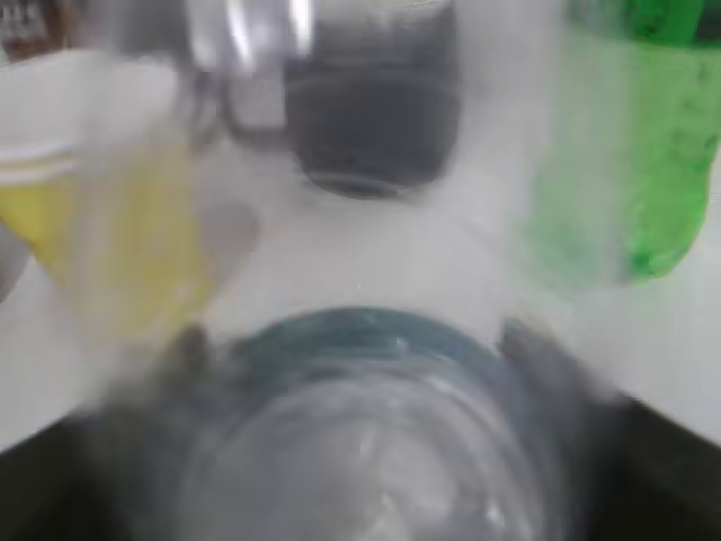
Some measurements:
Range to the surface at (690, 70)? Maybe 158 mm.
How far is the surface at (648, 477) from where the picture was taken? The surface at (648, 477) sits about 65 mm away.
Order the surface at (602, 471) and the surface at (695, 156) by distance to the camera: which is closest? The surface at (602, 471), it seems.
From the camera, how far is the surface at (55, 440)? I'd estimate 76 mm.
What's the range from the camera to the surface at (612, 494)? 66 mm.
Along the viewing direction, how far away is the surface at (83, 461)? It's roughly 72 mm from the lens.
